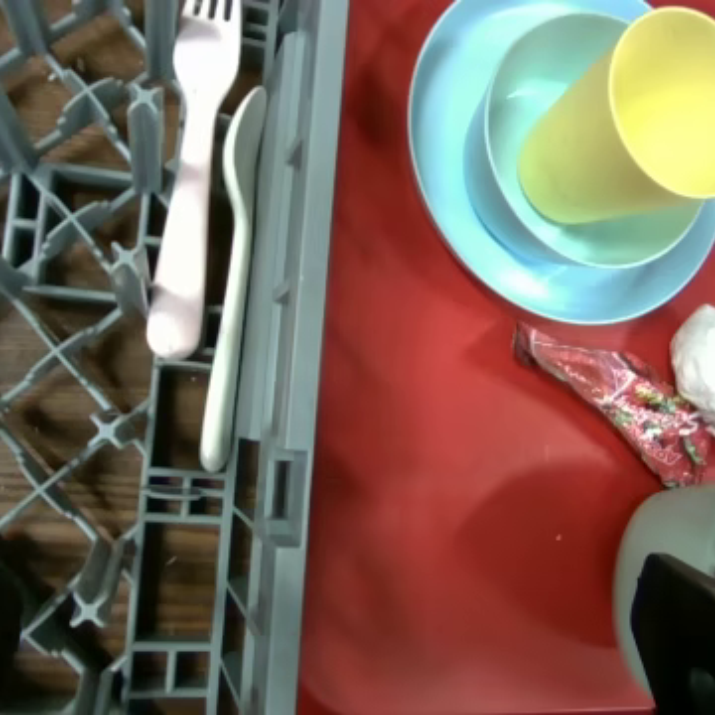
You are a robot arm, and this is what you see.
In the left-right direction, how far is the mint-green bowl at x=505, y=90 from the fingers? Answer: right 8.4 cm
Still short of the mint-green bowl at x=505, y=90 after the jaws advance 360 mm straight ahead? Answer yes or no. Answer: no
